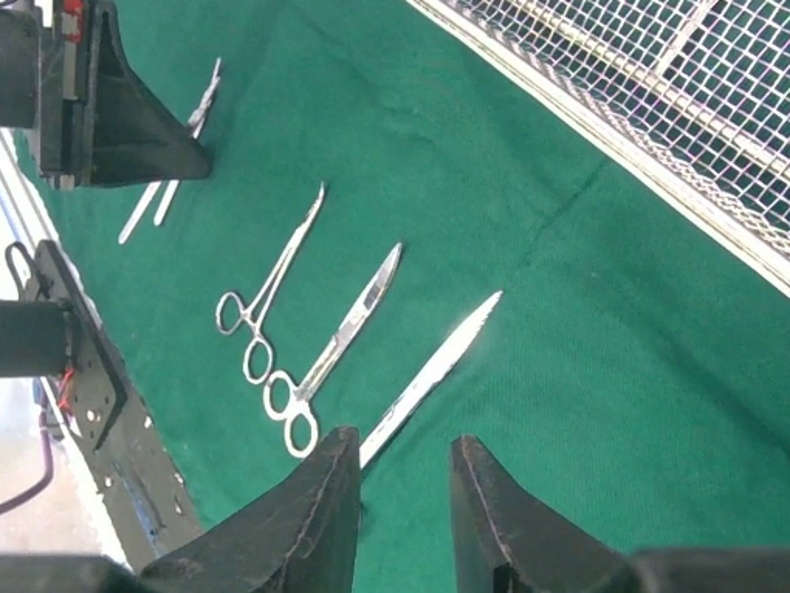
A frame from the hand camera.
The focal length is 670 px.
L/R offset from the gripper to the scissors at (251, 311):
9.3 cm left
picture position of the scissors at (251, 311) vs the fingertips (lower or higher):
higher
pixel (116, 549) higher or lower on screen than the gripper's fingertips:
lower
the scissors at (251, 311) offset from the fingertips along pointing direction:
19.9 cm
